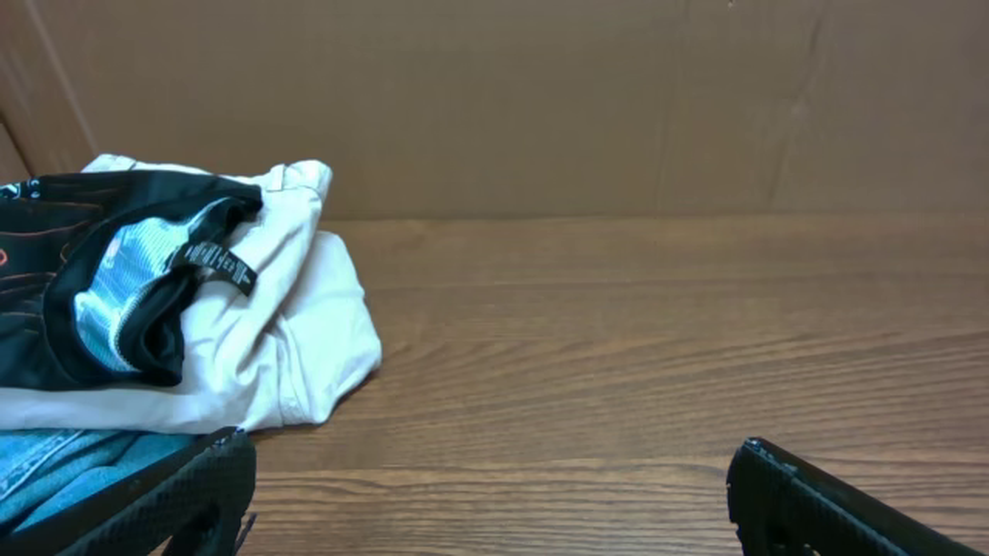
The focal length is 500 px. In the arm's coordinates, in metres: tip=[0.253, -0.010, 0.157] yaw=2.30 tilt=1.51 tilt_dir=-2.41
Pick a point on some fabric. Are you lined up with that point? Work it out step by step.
Fabric: pixel (283, 345)
Going straight down, the gripper lands: below the image
Gap right in the image ≈ -0.144 m
Gap up in the image ≈ 0.206 m
Image right, in the arm's axes = (cos(yaw), sin(yaw)) = (cos(2.30), sin(2.30)) = (-0.666, 0.746)
Image up, in the arm's axes = (-sin(yaw), cos(yaw)) = (-0.746, -0.666)
Move = gap right * image right + gap up * image up = -0.144 * (-0.666, 0.746) + 0.206 * (-0.746, -0.666) = (-0.058, -0.245) m
Goal = tip + move = (0.253, -0.010) + (-0.058, -0.245) = (0.195, -0.255) m
Length of the move = sqrt((-0.058)^2 + (-0.245)^2) = 0.252 m
Lined up (within 0.02 m)? 0.252 >= 0.02, so no
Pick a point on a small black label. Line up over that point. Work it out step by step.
Small black label: pixel (204, 254)
Going straight down, the gripper lands: below the image
Gap right in the image ≈ -0.183 m
Gap up in the image ≈ 0.213 m
Image right, in the arm's axes = (cos(yaw), sin(yaw)) = (cos(2.30), sin(2.30)) = (-0.666, 0.746)
Image up, in the arm's axes = (-sin(yaw), cos(yaw)) = (-0.746, -0.666)
Move = gap right * image right + gap up * image up = -0.183 * (-0.666, 0.746) + 0.213 * (-0.746, -0.666) = (-0.037, -0.278) m
Goal = tip + move = (0.253, -0.010) + (-0.037, -0.278) = (0.216, -0.288) m
Length of the move = sqrt((-0.037)^2 + (-0.278)^2) = 0.280 m
Lined up to begin with (within 0.02 m)? 0.280 >= 0.02, so no
